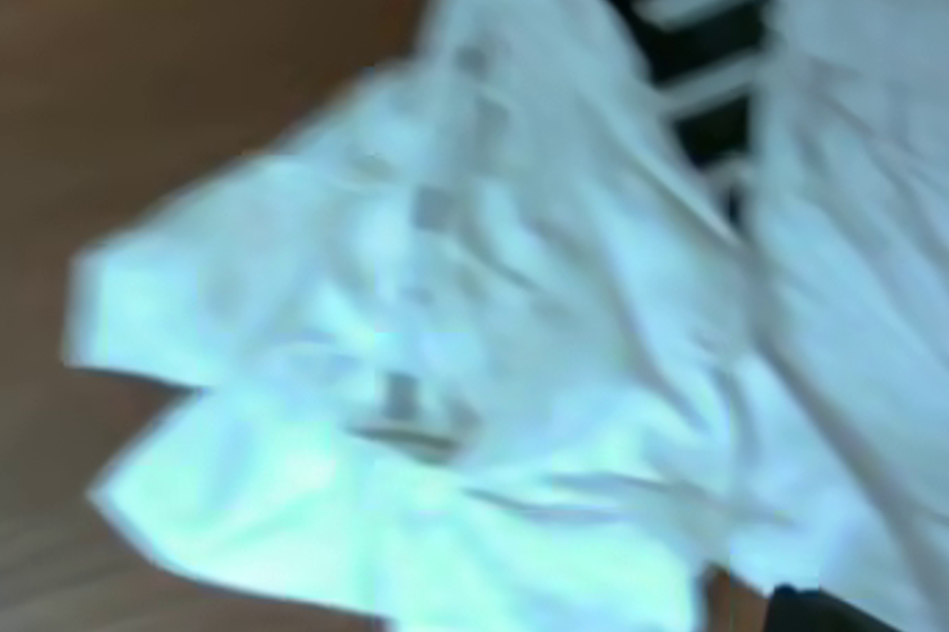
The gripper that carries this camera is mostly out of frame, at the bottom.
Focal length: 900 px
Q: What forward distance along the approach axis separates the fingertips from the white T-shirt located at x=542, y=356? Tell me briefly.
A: About 15.5 cm along the axis.
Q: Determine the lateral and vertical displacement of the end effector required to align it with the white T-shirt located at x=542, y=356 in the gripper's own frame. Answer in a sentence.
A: It's 4.9 cm right and 5.1 cm down in the gripper's frame.
